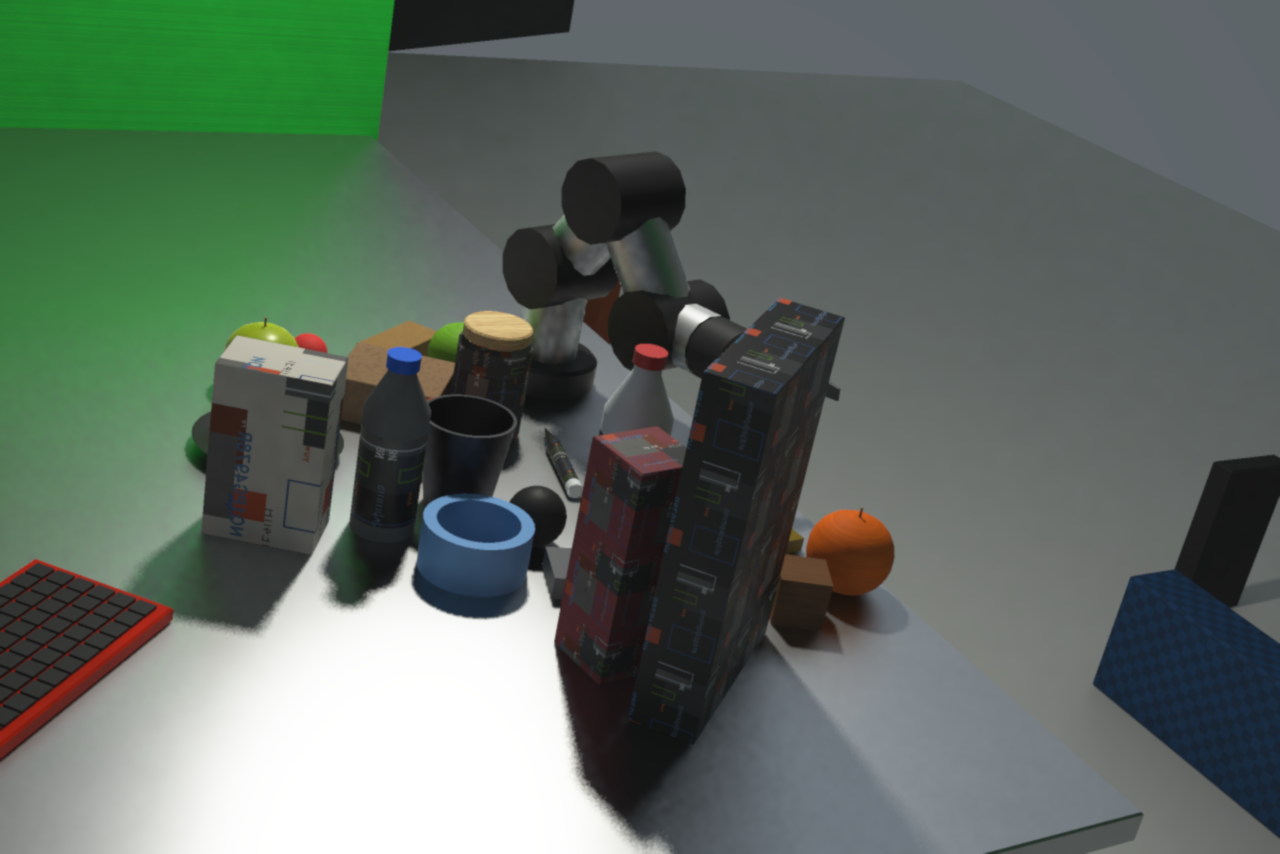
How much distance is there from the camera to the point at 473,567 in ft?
4.781

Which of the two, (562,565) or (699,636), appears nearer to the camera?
(699,636)

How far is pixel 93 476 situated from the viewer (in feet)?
5.043

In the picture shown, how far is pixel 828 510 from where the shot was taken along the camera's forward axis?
138.12 inches

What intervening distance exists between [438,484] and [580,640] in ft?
0.832

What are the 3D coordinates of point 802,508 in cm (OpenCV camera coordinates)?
(33.7, 16.9, 349.5)

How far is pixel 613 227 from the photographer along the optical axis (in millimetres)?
1720

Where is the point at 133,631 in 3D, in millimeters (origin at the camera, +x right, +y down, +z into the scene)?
(-393, 159, 1308)

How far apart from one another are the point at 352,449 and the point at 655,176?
41.9 centimetres

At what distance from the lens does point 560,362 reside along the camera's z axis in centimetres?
187.4

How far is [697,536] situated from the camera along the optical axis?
126.5 centimetres

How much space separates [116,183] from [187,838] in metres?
1.317

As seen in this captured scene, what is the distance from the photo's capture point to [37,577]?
1348mm

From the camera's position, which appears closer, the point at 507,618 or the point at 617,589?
the point at 617,589

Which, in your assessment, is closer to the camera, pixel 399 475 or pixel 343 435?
pixel 399 475

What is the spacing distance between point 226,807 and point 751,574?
1.433 feet

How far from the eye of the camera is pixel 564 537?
159.5 cm
